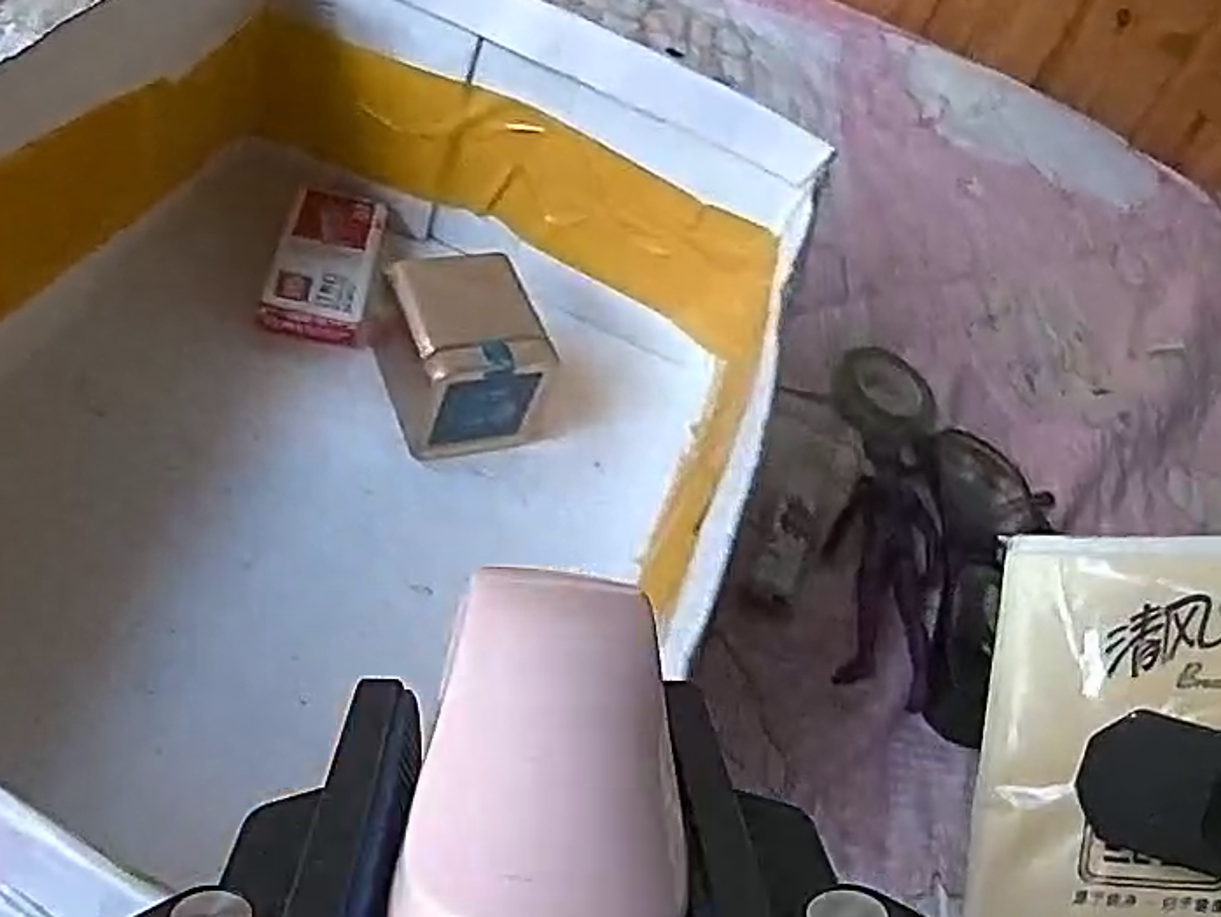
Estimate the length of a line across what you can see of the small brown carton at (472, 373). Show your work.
Actual span ≈ 6.9 cm
Endpoints: (434, 258), (497, 447)
Apparent span = √((497 − 434)² + (447 − 258)²) = 199 px
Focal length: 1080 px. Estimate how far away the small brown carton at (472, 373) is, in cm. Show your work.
Depth = focal length × actual span / apparent span = 1080 × 6.9 / 199 = 37.4 cm
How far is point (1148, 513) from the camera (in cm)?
46.9
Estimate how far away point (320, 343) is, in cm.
39.1
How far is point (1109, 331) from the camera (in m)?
0.558
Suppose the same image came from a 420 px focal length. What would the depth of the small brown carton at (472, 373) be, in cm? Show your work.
Depth = focal length × actual span / apparent span = 420 × 6.9 / 199 = 14.6 cm
